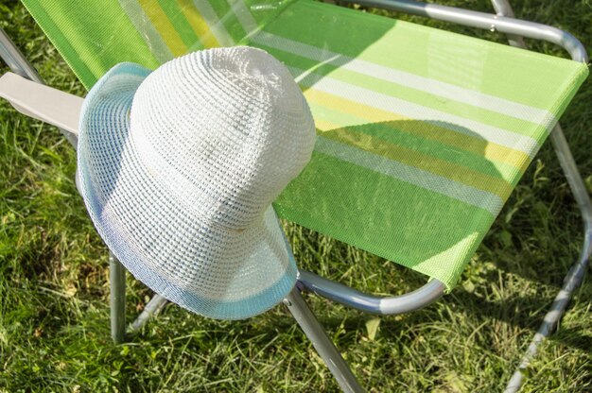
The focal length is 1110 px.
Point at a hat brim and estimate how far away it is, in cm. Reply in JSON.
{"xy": [169, 220], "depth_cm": 123.7}
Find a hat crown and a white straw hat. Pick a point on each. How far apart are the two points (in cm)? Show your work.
Hat crown: pixel (223, 131), depth ≈ 122.1 cm
White straw hat: pixel (197, 175), depth ≈ 121.9 cm
Offset across the image ≈ 5.6 cm
Depth offset = 122.1 - 121.9 = 0.2 cm
Distance = √(offset across the image² + depth offset²) = √(5.6² + 0.2²) = 5.6 cm
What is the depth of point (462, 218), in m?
1.519
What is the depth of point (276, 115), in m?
1.244
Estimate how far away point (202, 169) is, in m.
1.218
